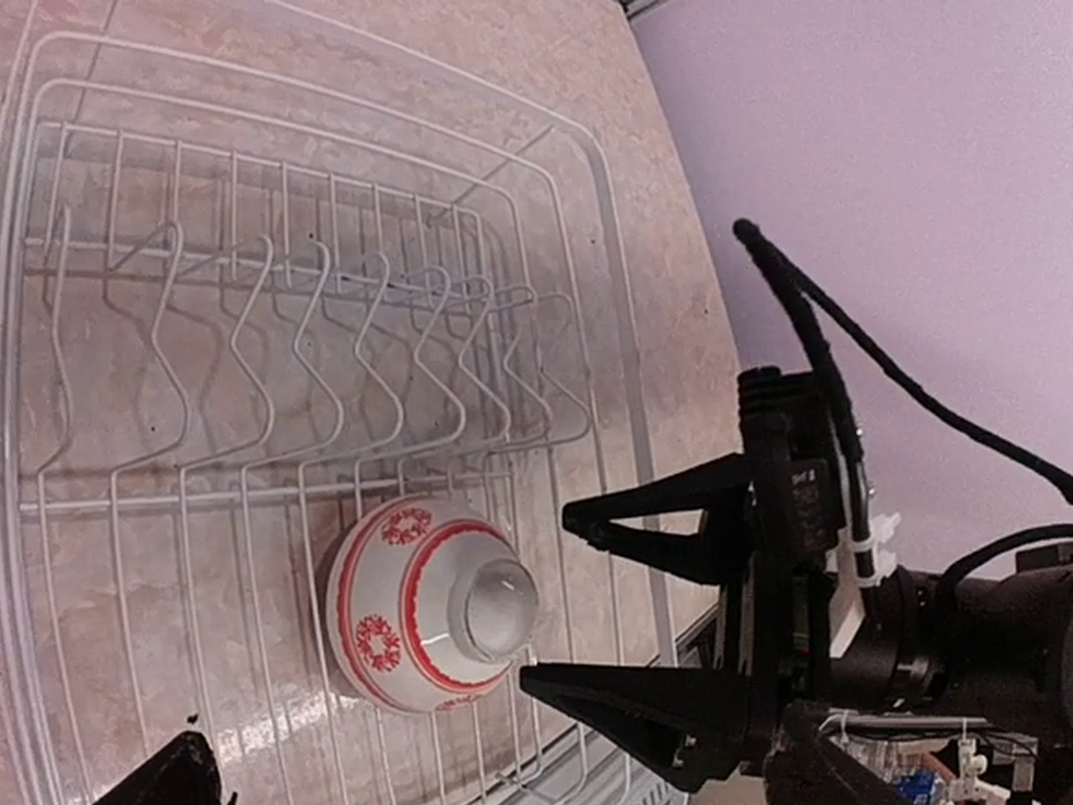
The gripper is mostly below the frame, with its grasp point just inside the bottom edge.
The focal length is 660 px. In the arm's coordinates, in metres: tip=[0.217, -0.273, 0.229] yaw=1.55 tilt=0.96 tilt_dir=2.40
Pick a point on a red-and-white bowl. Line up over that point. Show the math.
Red-and-white bowl: at (433, 600)
Going straight down, the gripper lands at: (141, 645)
Error right in the image ≈ 0.109 m
Error up in the image ≈ 0.022 m
Image right, in the arm's axes = (cos(yaw), sin(yaw)) = (cos(1.55), sin(1.55)) = (0.021, 1.000)
Image up, in the arm's axes = (-sin(yaw), cos(yaw)) = (-1.000, 0.021)
Move = error right × image right + error up × image up = 0.109 × (0.021, 1.000) + 0.022 × (-1.000, 0.021) = (-0.020, 0.109) m
Goal = tip + move = (0.217, -0.273) + (-0.020, 0.109) = (0.197, -0.164) m
Length of the move = √((-0.020)² + 0.109²) = 0.111 m
Lined up before moving (within 0.02 m)? 0.111 ≥ 0.02, so no
